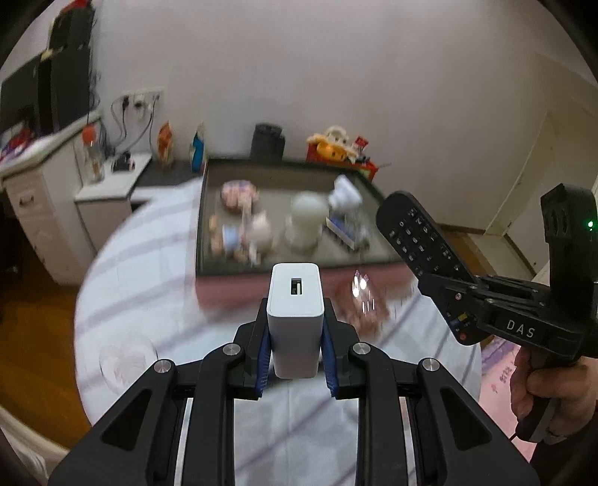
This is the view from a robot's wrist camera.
Operator: Checking: how far is the point at (x=450, y=222) from my camera right now?
Robot: 199.7 cm
Operator: Which of these two is further from the camera: the point at (x=173, y=65), the point at (x=462, y=167)?
Robot: the point at (x=462, y=167)
Operator: How far off is the point at (x=330, y=111) from whoever took this picture?
Robot: 106.5 cm
Operator: The point at (x=462, y=167) to the point at (x=450, y=222), how far?
Robot: 69.9 cm
Operator: Say the depth of the point at (x=357, y=422).
Robot: 16.1 cm
Operator: i need the depth for the point at (x=164, y=124)
Robot: 84.9 cm
Operator: Find out if the point at (x=104, y=165) is farther than 200 cm from the camera
Robot: no
